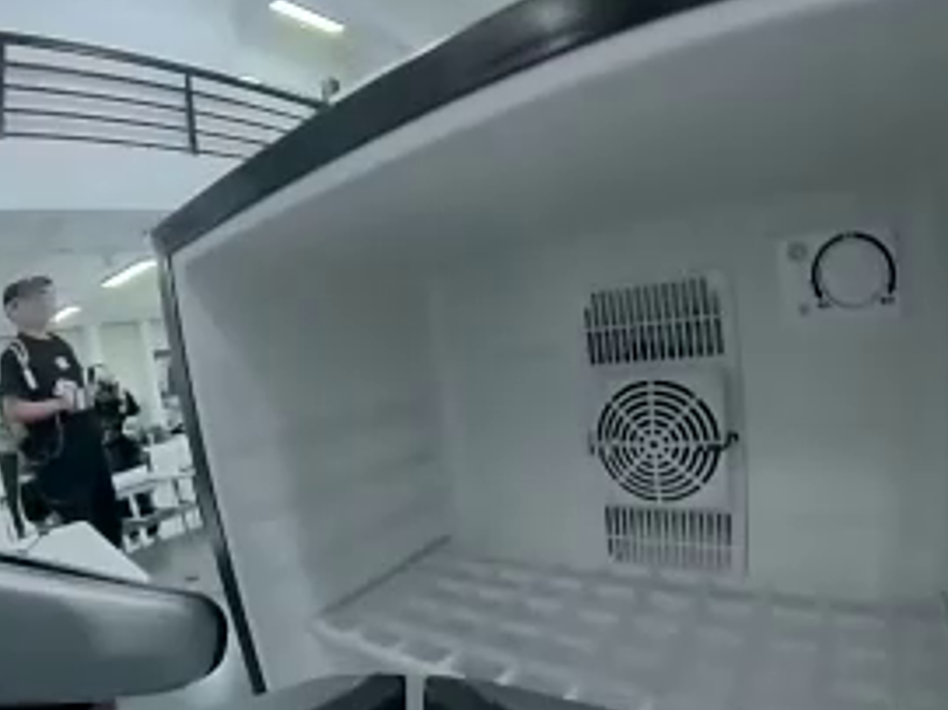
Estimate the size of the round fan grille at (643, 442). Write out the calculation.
Real span ≈ 8.0 cm
Edges: (596, 442), (722, 442)
Apparent span = 722 − 596 = 126 px
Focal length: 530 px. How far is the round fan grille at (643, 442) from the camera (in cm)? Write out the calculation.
Depth = focal length × real span / apparent span = 530 × 8.0 / 126 = 33.7 cm
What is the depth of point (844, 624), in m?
0.227
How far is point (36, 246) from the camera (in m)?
3.496
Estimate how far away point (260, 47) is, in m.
4.115
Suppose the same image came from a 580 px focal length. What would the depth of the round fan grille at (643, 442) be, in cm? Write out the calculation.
Depth = focal length × real span / apparent span = 580 × 8.0 / 126 = 36.8 cm
